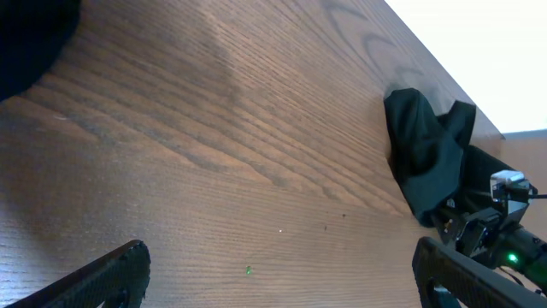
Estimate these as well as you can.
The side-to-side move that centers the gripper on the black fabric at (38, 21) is fourteen centimetres left.
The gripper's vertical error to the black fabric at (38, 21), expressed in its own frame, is seven centimetres up.
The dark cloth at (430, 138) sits forty-four centimetres from the gripper's fingertips.
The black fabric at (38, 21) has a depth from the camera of sixteen centimetres.
